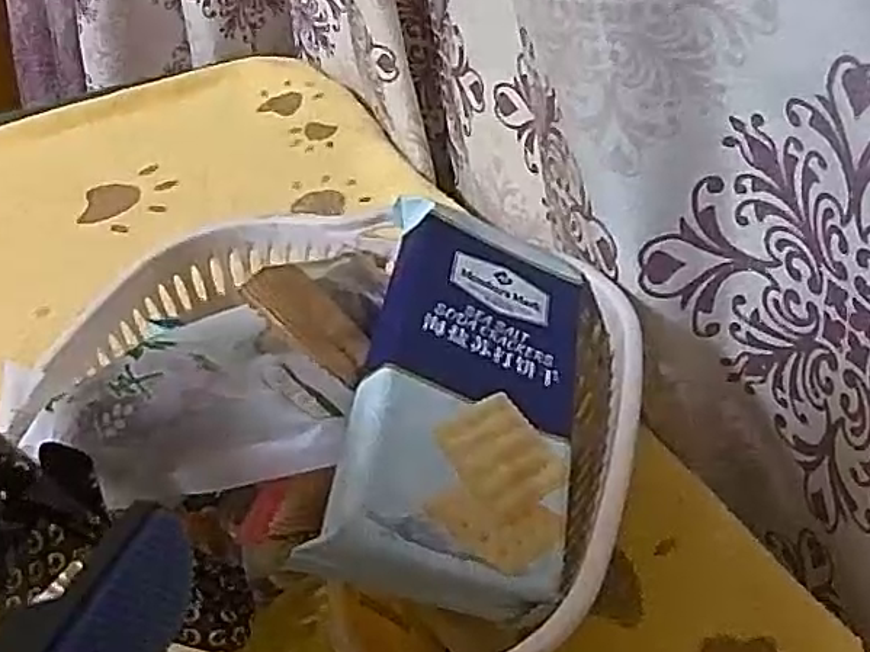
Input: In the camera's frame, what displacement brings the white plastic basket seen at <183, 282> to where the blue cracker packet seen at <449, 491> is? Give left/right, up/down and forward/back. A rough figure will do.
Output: Right 10cm, down 4cm, back 9cm.
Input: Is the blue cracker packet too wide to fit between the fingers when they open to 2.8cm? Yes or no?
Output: Yes.
